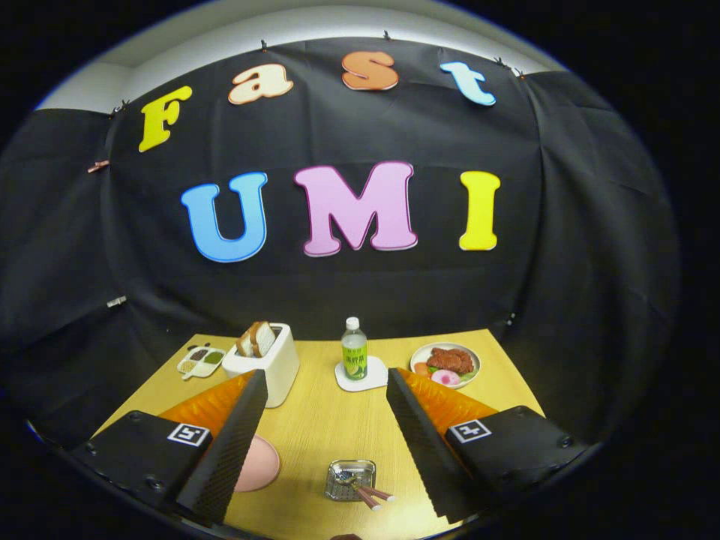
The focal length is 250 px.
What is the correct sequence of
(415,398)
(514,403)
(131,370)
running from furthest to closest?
(131,370) > (514,403) > (415,398)

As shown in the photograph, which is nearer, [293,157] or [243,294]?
[293,157]

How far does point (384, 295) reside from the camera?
82.5 centimetres

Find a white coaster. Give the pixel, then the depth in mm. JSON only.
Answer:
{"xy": [373, 376], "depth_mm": 594}

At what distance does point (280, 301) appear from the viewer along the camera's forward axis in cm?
82.3

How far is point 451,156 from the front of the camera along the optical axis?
690mm

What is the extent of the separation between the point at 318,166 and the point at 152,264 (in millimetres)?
800

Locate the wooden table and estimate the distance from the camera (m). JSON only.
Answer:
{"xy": [322, 427], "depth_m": 0.428}

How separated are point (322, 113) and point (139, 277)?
1065 millimetres

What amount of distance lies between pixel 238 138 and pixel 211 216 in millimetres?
326

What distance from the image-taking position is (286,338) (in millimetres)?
582

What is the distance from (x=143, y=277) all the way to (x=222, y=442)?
3.750 feet

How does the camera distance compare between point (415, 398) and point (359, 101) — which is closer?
point (415, 398)

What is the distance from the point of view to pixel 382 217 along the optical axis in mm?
746

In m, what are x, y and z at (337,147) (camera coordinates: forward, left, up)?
(0.670, 0.058, 0.435)

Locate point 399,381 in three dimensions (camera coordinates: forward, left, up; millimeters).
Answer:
(124, -24, -71)

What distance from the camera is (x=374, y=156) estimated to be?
2.247ft

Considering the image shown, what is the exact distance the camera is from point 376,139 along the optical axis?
66.7 centimetres

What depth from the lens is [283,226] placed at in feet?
2.430
